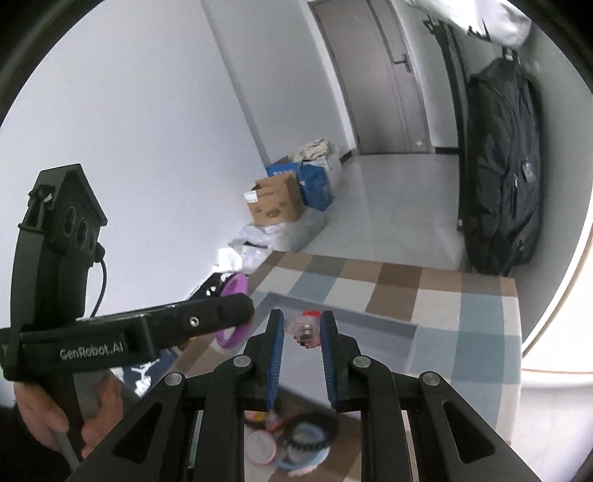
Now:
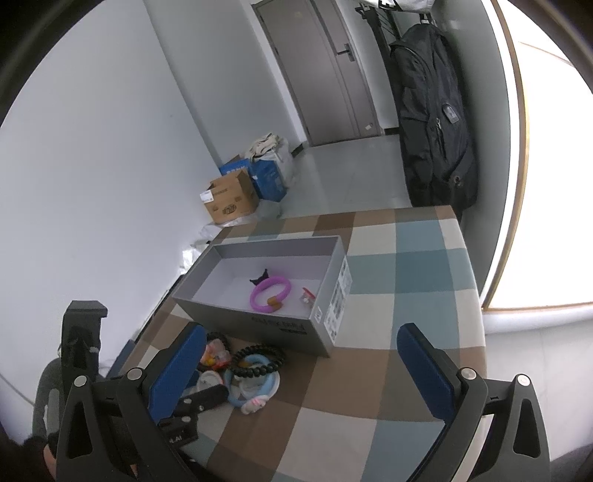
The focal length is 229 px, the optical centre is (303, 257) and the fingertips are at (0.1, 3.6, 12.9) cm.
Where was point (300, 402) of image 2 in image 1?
[346, 471]
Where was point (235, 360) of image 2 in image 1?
[286, 428]
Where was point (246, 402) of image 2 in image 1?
[293, 469]
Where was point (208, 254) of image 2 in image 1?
[263, 300]
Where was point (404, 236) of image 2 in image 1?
[468, 311]
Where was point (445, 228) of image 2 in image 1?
[507, 308]
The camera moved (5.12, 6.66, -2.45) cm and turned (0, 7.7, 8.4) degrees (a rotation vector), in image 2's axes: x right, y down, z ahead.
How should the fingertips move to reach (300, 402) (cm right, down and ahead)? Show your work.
Same point in image 1: (346, 471)
Lens distortion: too large to triangulate
Estimated depth ≈ 16.6 cm
Right of the camera ≈ -0.3 cm
Down from the camera ≈ 12.3 cm
From the fingertips = (right, down, depth) - fingertips = (-0.3, 12.3, 16.6) - (0.1, 3.6, 12.9) = (-0.4, 8.7, 3.7) cm
Would the fingertips close on that exact spot? no
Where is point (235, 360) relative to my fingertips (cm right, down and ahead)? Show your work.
Same point in image 1: (286, 428)
Lens distortion: too large to triangulate
Estimated depth ≈ 19.8 cm
Right of the camera ≈ -6.5 cm
Down from the camera ≈ 9.9 cm
From the fingertips = (right, down, depth) - fingertips = (-6.5, 9.9, 19.8) - (0.1, 3.6, 12.9) = (-6.6, 6.3, 6.9) cm
Would the fingertips close on that exact spot? no
